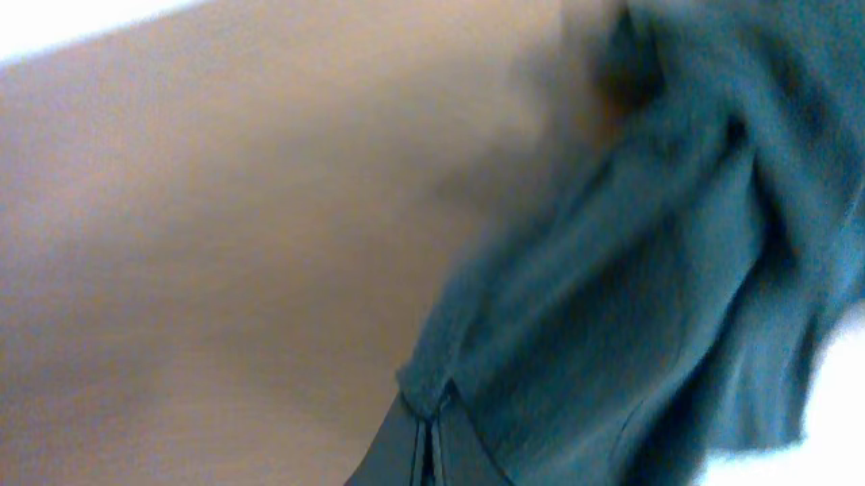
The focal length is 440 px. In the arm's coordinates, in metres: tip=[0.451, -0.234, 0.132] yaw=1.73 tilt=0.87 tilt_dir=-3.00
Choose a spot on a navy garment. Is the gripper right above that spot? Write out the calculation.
Navy garment: at (626, 330)
Where the gripper would land: (424, 418)
Error right in the image ≈ 0.105 m
Error up in the image ≈ 0.044 m
Image right, in the arm's axes = (cos(yaw), sin(yaw)) = (cos(1.73), sin(1.73)) = (-0.159, 0.987)
Image up, in the arm's axes = (-sin(yaw), cos(yaw)) = (-0.987, -0.159)
Move = error right · image right + error up · image up = 0.105 · (-0.159, 0.987) + 0.044 · (-0.987, -0.159) = (-0.060, 0.097) m
Goal = tip + move = (0.451, -0.234) + (-0.060, 0.097) = (0.391, -0.137) m
Distance to move = √((-0.060)² + 0.097²) = 0.114 m
Lined up (within 0.02 m)? 0.114 ≥ 0.02, so no
